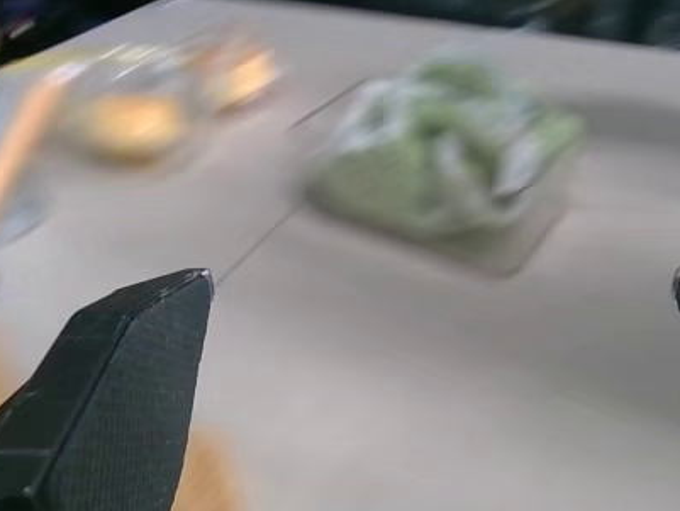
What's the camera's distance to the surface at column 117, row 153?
It's about 485 mm away.
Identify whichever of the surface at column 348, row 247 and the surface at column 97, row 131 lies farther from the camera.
Looks like the surface at column 97, row 131.
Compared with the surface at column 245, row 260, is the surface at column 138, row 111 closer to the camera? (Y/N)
N.
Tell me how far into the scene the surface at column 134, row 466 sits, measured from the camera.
I'd estimate 74 mm.
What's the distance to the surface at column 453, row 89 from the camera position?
Close to 369 mm.
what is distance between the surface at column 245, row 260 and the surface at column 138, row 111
Looks like 161 mm.
